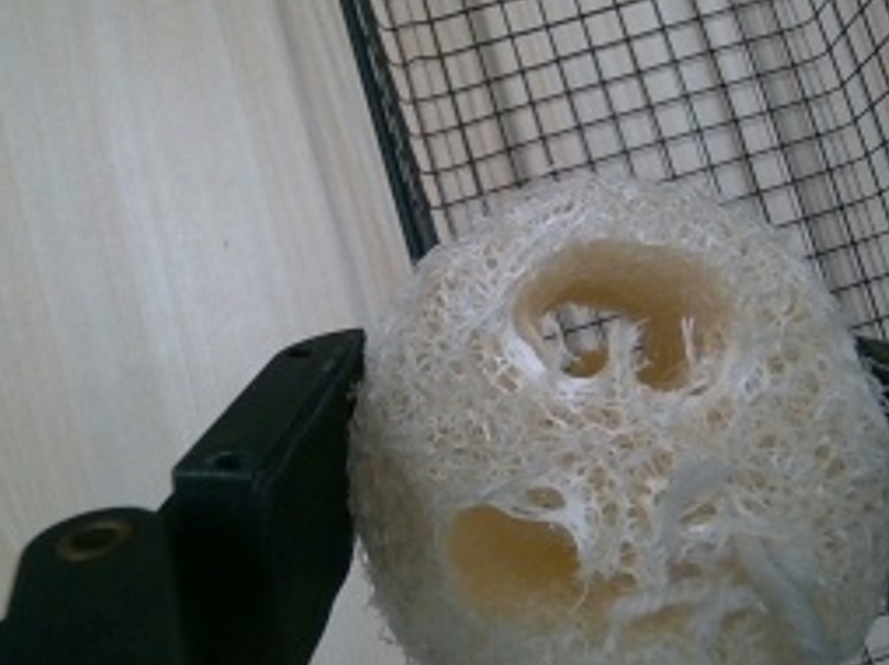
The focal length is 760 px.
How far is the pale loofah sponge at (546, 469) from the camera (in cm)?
8.0
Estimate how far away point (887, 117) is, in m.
0.260
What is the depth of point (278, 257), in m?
0.258
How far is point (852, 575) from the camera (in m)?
0.076
